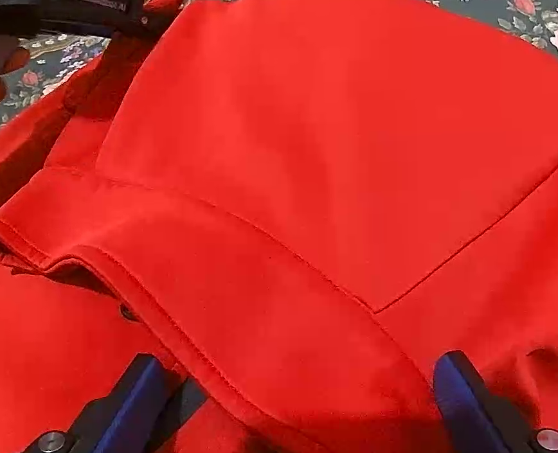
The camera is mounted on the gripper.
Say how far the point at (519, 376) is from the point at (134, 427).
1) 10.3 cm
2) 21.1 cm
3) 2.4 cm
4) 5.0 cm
1
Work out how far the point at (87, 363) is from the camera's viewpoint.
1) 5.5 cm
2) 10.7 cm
2
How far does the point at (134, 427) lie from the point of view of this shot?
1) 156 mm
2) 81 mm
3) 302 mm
2
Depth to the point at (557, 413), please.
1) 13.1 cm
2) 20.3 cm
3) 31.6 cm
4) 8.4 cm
4
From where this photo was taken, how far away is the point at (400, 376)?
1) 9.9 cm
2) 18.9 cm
1
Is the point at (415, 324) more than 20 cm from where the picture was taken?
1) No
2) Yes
1
